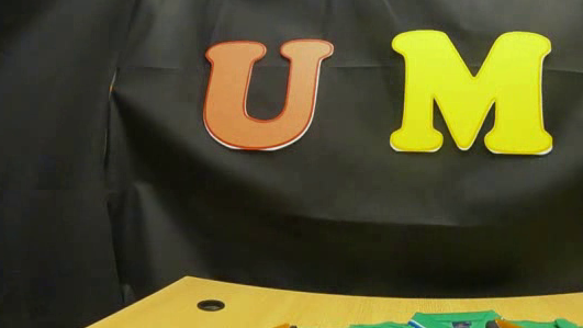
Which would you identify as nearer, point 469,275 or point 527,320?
point 527,320

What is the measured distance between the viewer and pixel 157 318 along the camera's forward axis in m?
0.517

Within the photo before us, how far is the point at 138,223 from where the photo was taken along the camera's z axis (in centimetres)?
84.7

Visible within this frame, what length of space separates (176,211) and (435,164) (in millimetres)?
590

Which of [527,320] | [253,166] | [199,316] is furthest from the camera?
[253,166]

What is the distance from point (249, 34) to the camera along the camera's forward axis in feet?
2.419

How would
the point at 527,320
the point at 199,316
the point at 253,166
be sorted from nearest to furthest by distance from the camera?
the point at 527,320 < the point at 199,316 < the point at 253,166

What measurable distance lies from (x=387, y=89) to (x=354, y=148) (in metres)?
0.143

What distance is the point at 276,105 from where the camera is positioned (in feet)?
2.339

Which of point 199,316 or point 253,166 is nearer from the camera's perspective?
point 199,316

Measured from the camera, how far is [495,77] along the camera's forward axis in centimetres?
55.7

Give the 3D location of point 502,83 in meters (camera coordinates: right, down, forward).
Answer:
(0.382, -0.176, 0.553)

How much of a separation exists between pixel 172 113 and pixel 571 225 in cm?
89.8

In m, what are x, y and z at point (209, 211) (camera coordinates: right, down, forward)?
(-0.189, 0.116, 0.772)

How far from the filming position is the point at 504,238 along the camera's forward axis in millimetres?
554

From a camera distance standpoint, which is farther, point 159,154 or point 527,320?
point 159,154

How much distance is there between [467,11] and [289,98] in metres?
0.408

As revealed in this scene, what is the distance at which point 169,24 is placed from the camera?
2.644 feet

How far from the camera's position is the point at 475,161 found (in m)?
0.575

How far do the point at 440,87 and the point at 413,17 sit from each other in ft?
0.585

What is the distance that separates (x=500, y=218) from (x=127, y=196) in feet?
2.845

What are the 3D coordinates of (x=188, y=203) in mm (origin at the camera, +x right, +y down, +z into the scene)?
(-244, 99, 791)

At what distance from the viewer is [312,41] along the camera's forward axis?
0.689m
